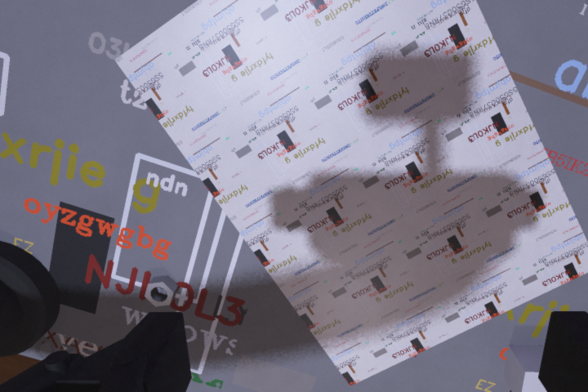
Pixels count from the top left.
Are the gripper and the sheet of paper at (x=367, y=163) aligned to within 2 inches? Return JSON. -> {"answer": true}
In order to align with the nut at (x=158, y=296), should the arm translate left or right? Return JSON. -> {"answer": "left"}
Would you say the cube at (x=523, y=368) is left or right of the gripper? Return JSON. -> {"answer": "right"}
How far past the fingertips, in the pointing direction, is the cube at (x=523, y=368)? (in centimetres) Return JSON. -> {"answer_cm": 15}
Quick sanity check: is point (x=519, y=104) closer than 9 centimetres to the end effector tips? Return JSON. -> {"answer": false}
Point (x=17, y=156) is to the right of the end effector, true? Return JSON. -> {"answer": false}
